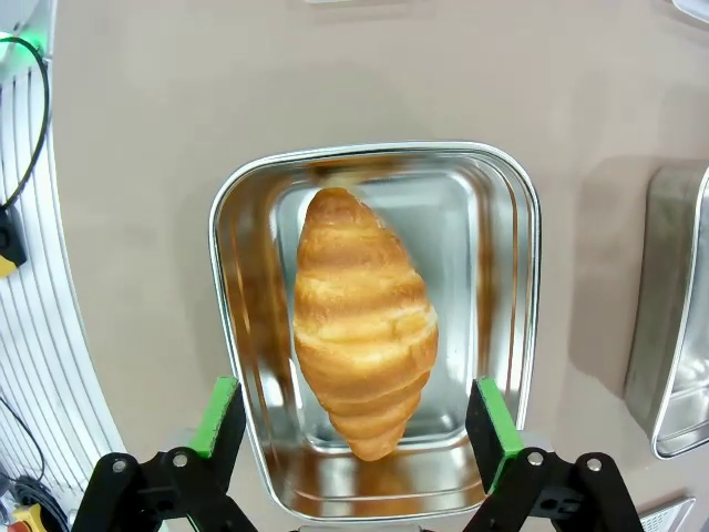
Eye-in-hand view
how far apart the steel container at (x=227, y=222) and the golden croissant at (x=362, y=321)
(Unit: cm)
6.9 centimeters
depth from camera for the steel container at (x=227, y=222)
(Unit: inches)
6.1 inches
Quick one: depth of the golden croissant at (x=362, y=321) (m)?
0.167 meters
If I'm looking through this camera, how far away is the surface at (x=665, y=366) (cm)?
16.9 centimeters
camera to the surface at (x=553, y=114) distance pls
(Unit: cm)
18.1 centimeters
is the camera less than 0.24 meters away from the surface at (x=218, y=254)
yes
